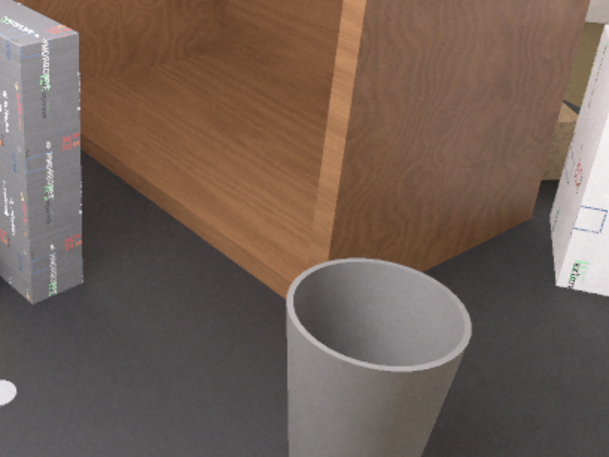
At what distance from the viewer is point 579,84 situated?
275.7 cm

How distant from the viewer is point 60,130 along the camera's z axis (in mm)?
517

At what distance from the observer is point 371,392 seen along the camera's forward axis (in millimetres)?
387

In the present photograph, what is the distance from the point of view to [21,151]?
0.506 metres

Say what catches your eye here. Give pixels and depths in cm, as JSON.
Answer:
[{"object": "box", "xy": [17, 139], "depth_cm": 50.6}]

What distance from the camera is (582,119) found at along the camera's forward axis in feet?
2.210

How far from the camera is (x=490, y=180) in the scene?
661 mm
